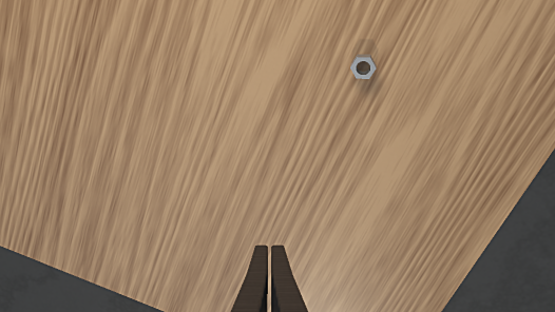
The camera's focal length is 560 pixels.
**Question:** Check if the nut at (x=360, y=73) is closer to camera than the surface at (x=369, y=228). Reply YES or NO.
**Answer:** YES.

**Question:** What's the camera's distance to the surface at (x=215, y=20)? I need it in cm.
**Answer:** 41.5 cm.

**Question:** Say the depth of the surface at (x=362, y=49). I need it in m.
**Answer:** 0.408 m.

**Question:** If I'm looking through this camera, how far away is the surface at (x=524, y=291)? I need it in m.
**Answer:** 0.476 m.

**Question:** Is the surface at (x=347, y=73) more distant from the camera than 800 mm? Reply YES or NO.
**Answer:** NO.

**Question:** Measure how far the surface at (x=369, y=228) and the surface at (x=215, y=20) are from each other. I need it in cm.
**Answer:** 21.0 cm.

